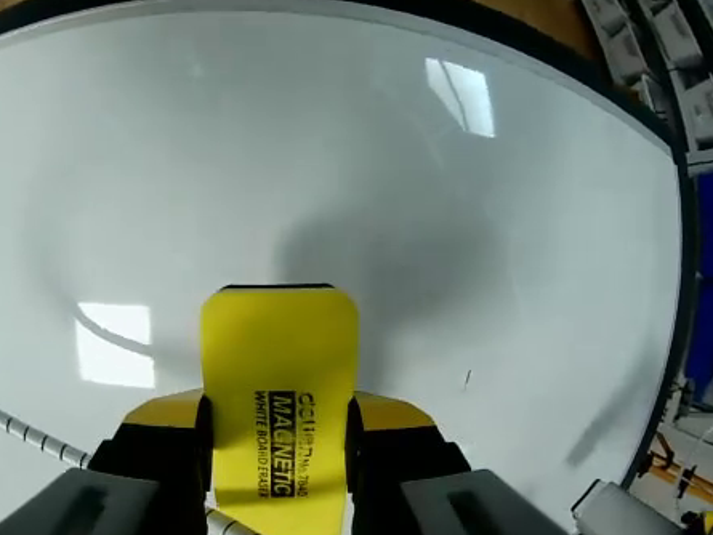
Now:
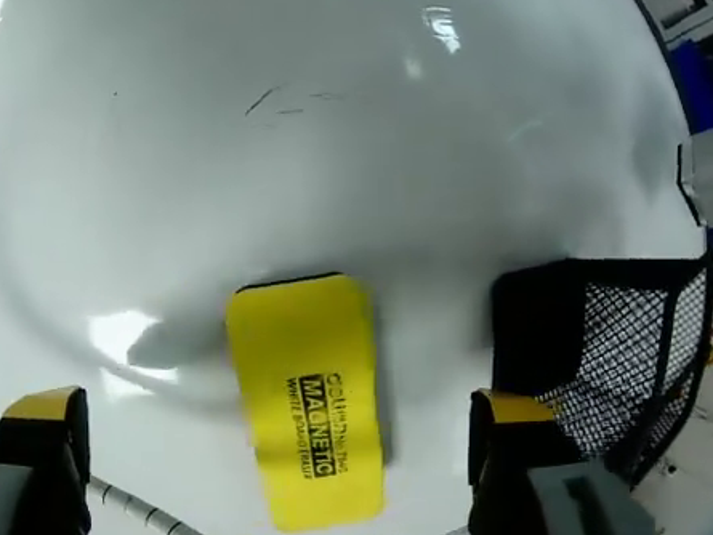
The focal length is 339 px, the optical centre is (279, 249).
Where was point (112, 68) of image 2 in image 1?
hidden
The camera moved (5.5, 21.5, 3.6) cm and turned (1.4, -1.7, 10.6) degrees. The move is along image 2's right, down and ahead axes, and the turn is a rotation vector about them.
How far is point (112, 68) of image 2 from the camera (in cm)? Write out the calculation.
In image 1: hidden, so can't triangulate
Depth by eye ≈ 13.7 cm
